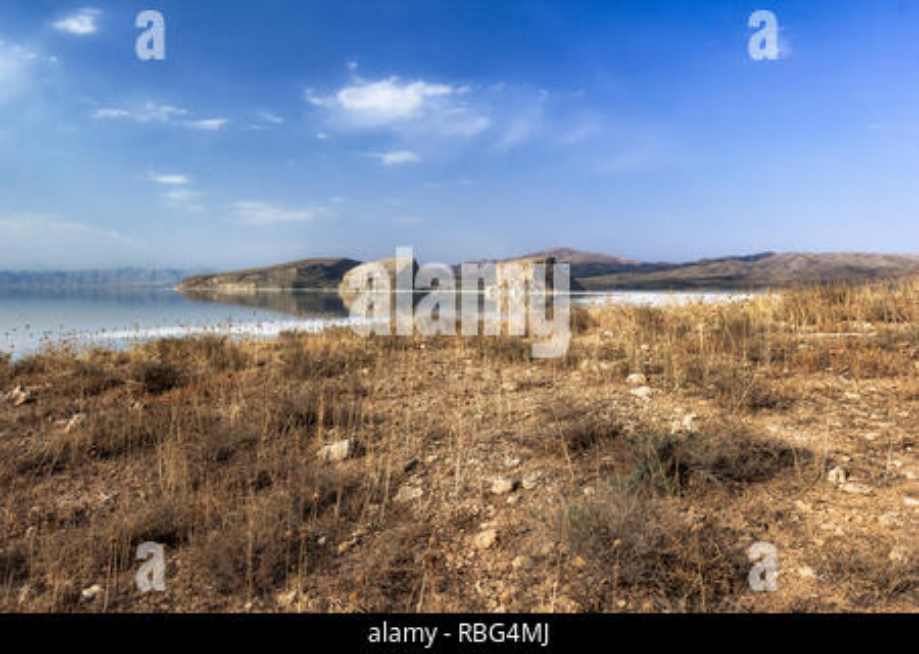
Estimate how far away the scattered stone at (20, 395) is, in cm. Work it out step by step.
Opposite edges: (6, 395), (33, 395)
Physical size ≈ 32.3 cm
Size in pixels = 33 - 6 = 27 px
Focal length ≈ 500 px
Distance from the camera = focal length · physical size / size in pixels = 500 · 32.3 / 27 = 598.1 cm
